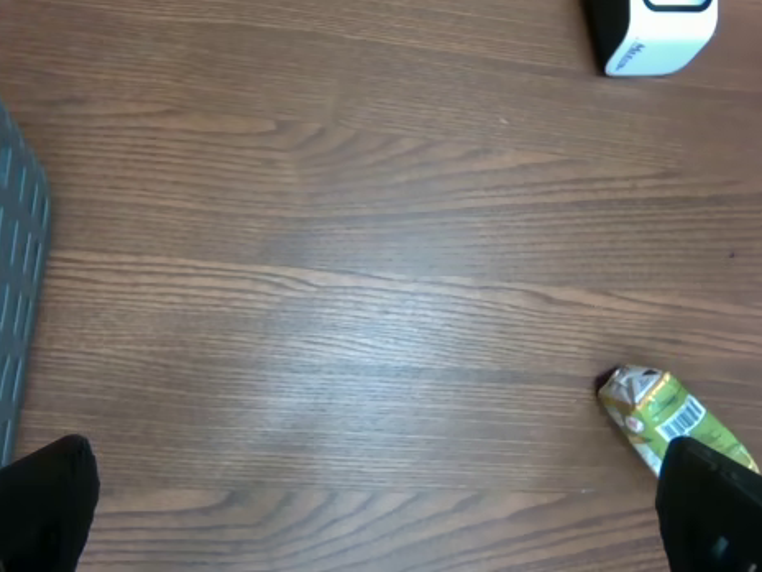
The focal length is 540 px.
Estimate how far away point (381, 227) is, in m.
0.429
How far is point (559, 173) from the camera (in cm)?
47.1
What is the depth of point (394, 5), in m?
0.480
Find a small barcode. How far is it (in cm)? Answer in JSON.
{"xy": [688, 415], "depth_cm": 37.7}
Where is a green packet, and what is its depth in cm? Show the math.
Pixel: (656, 413)
Edges: (645, 461), (702, 404)
Apparent size = √((702 - 645)² + (461 - 404)²) = 81 px
True size ≈ 5.8 cm
Depth = focal length × true size / apparent size = 540 × 5.8 / 81 = 38.7 cm
